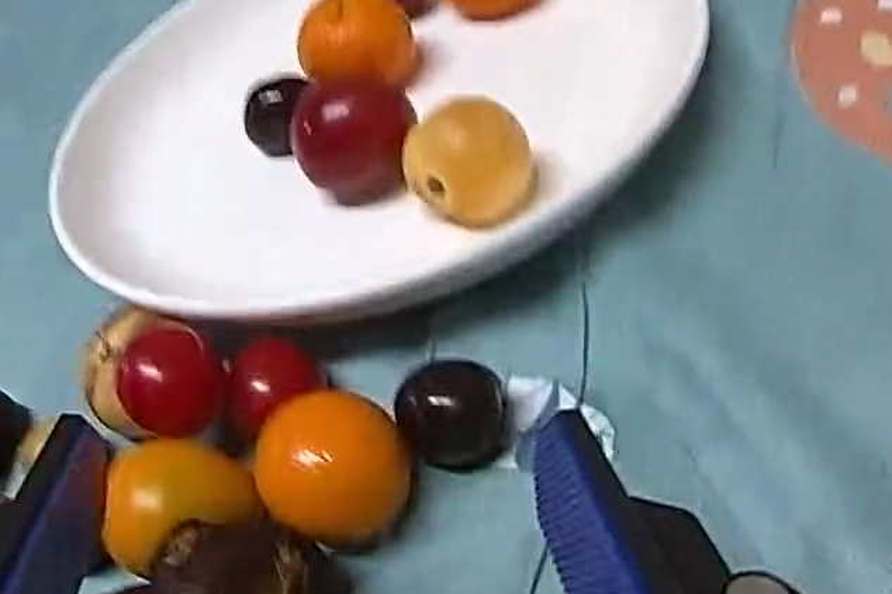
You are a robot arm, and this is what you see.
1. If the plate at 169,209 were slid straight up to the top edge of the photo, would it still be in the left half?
yes
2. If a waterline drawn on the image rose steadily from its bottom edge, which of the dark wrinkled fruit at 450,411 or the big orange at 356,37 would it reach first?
the dark wrinkled fruit
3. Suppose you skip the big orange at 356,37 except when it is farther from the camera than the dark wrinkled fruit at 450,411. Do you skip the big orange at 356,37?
no
